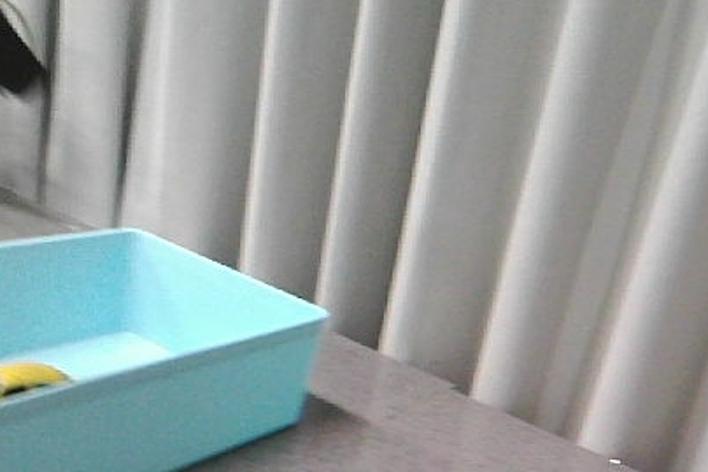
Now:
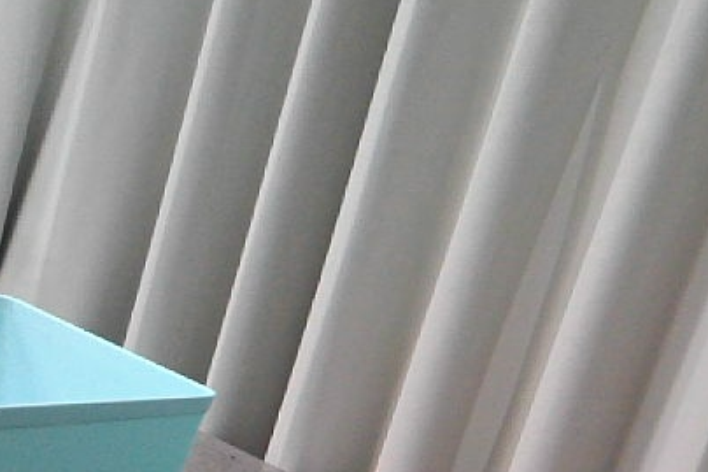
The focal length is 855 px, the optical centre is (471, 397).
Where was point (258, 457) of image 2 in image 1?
[374, 347]
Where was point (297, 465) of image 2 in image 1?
[410, 352]
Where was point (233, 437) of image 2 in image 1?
[350, 330]
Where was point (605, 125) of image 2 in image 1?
out of view
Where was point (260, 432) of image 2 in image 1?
[374, 323]
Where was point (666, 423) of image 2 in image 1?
out of view
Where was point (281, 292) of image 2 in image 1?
[377, 189]
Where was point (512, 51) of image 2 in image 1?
out of view
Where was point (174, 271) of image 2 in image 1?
[277, 176]
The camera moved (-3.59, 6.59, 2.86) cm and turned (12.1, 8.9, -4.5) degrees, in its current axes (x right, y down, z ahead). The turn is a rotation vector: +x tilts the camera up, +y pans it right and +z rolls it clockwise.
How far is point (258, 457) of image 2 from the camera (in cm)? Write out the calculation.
In image 1: (374, 347)
Lens distortion: small
Without the rotation = (374, 347) rotated by (-12.1, -8.9, 4.5) degrees = (231, 517)
Parallax in y = 517 − 457 = 60 px
Pixels from centre = 517 − 397 = 120 px
Depth = (focal length × move down − pixels from centre × move ahead) / parallax = (855 × 6.59 − 120 × 2.86) / 60 = (5634.45 − 343.2) / 60 = 5291.25 / 60 = 88.2 cm
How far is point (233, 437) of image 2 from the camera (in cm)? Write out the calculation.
In image 1: (350, 330)
Lens distortion: small
Without the rotation = (350, 330) rotated by (-12.1, -8.9, 4.5) degrees = (208, 497)
Parallax in y = 497 − 437 = 60 px
Pixels from centre = 497 − 397 = 100 px
Depth = (focal length × move down − pixels from centre × move ahead) / parallax = (855 × 6.59 − 100 × 2.86) / 60 = (5634.45 − 286) / 60 = 5348.45 / 60 = 89.1 cm
